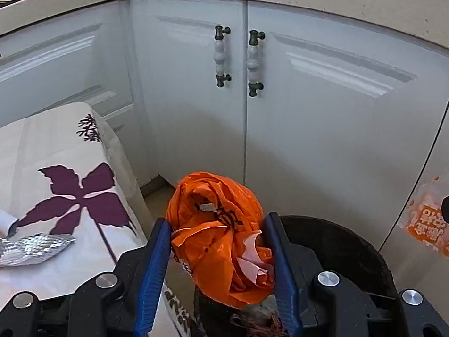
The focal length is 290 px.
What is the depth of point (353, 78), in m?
0.364
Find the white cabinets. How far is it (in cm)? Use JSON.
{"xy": [306, 101], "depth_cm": 44.5}
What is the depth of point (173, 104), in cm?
74.6
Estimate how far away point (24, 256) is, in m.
0.173
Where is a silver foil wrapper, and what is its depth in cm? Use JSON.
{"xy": [23, 249], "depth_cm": 17.6}
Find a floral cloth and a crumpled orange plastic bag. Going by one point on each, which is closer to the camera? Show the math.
Floral cloth: at (61, 161), depth ≈ 28.7 cm
Crumpled orange plastic bag: at (212, 218), depth ≈ 11.0 cm
Compare the depths: 11.0 < 28.7
Closer: crumpled orange plastic bag
